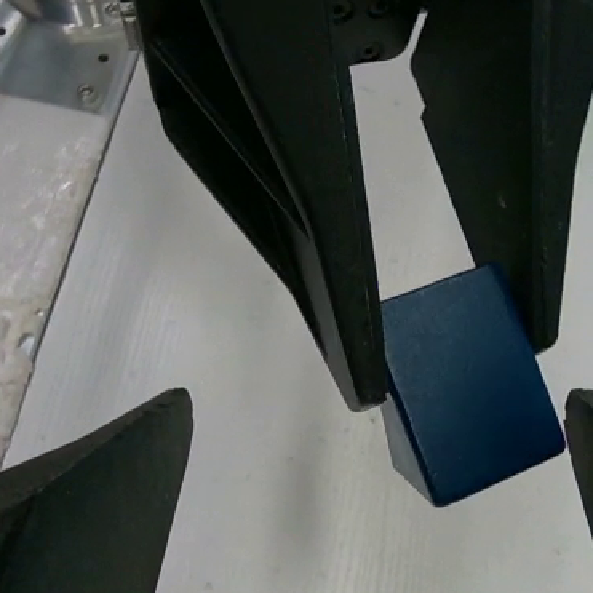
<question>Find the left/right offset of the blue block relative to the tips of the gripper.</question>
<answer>right: 1.7 centimetres</answer>
